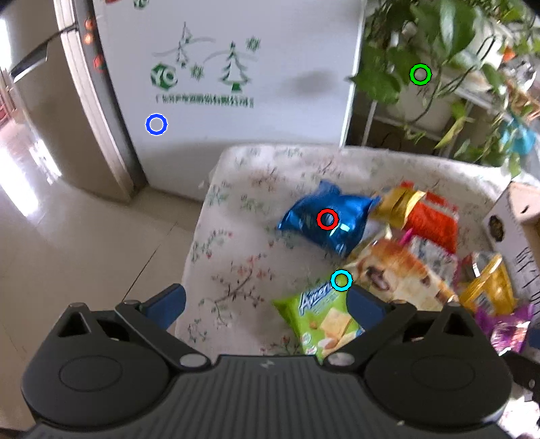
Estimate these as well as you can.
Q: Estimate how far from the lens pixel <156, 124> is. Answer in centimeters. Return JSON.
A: {"value_cm": 49.0}
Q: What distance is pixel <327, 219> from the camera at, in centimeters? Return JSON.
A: {"value_cm": 22.7}
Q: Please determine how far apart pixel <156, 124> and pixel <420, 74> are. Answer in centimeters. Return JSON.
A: {"value_cm": 52.6}
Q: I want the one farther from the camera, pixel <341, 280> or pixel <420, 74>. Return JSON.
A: {"value": "pixel <420, 74>"}
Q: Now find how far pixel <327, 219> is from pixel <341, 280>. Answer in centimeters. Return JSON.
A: {"value_cm": 5.7}
